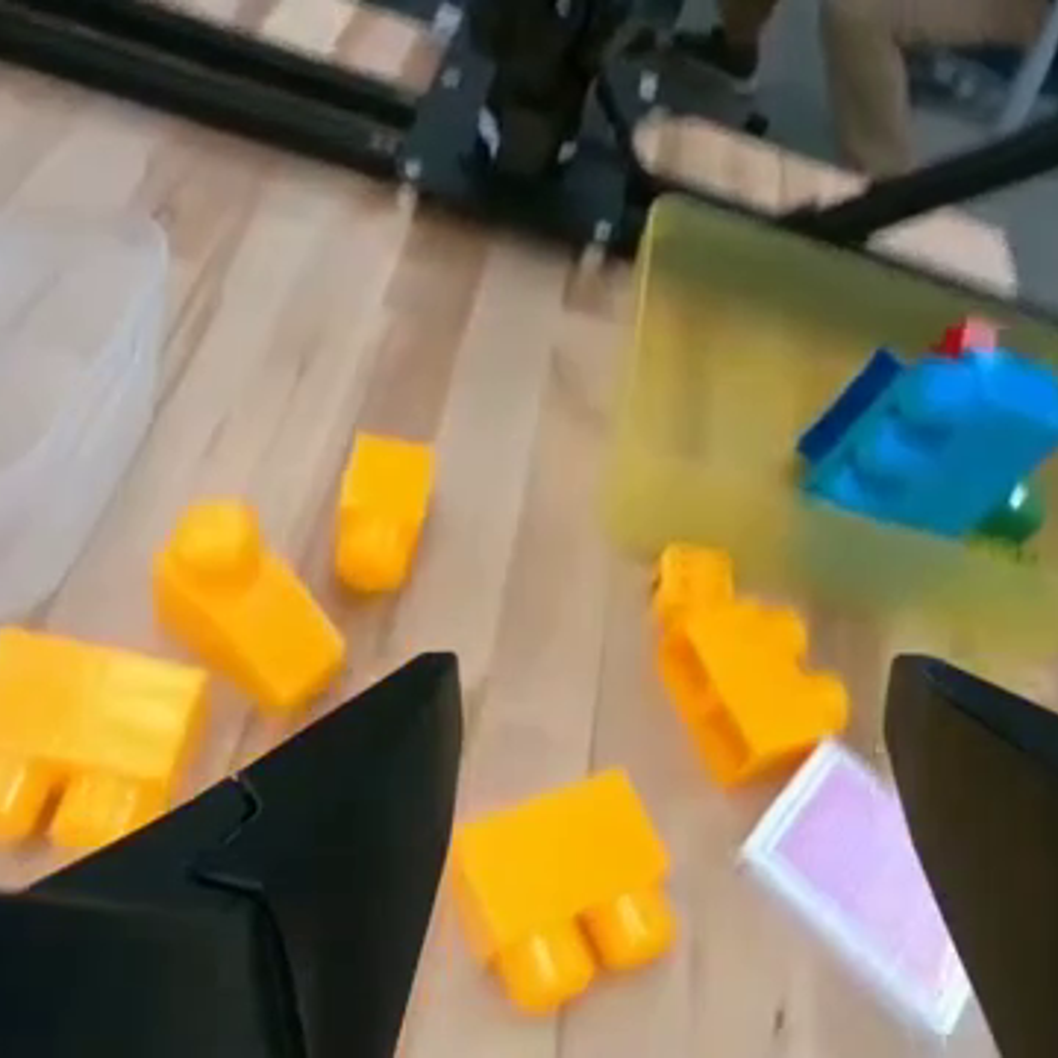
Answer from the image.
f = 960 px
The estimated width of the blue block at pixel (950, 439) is 3.3 inches.
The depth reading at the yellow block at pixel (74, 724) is 11.0 inches.
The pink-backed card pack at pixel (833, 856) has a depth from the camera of 13.5 inches.
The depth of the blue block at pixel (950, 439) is 14.3 inches.
